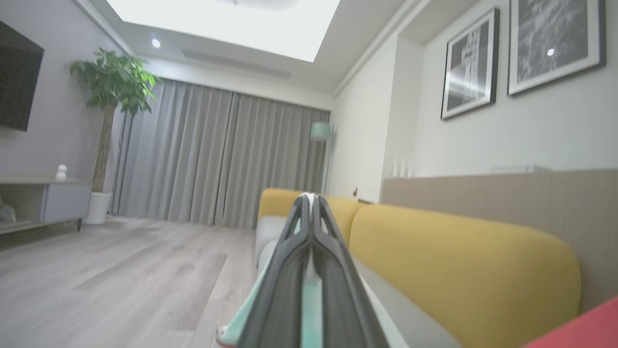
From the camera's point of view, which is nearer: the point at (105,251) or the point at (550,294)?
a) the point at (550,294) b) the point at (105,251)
a

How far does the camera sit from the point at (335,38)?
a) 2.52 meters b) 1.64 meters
a

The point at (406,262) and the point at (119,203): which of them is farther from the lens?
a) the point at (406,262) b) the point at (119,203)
b

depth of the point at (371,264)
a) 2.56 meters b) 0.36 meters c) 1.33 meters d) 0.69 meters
c

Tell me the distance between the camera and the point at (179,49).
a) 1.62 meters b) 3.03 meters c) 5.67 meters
b

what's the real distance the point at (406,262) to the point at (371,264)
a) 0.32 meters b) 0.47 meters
a

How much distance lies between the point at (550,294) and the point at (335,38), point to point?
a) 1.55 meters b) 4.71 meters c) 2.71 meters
c

